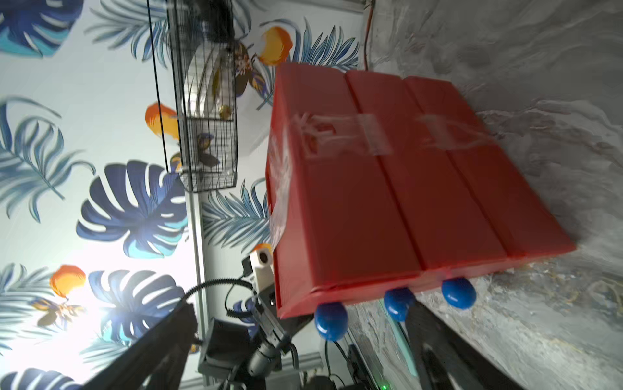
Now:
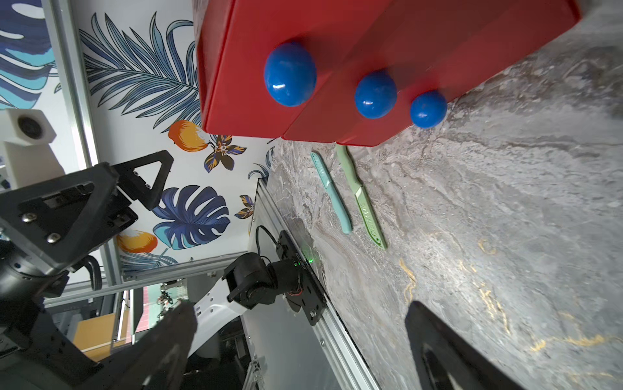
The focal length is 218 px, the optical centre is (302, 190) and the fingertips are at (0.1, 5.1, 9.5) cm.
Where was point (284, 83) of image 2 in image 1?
[326, 329]
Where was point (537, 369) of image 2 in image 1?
out of view
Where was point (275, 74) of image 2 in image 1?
[320, 325]
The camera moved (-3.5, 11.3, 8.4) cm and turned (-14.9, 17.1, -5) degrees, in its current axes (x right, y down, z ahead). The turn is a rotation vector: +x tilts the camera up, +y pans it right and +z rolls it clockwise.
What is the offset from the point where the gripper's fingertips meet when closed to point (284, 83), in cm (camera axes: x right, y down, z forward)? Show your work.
Match in image 1: (326, 329)
Lens distortion: small, but non-square pixels can throw off triangulation
Depth by eye ≈ 11.9 cm
Right of the camera ≈ -1.0 cm
Down from the camera ≈ -5.4 cm
Offset = (right, down, depth) − fingertips = (-1.0, -5.4, 11.9) − (0.1, 5.1, 9.5) = (-1.1, -10.5, 2.4) cm
Between the fingers? no
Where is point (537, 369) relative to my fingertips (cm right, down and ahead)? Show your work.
Match in image 1: out of view, so can't triangulate
Depth by eye ≈ 17.7 cm
Right of the camera ≈ 19.1 cm
Down from the camera ≈ 13.5 cm
Offset = (right, down, depth) − fingertips = (19.1, 13.5, 17.7) − (0.1, 5.1, 9.5) = (19.0, 8.4, 8.2) cm
Between the fingers? no
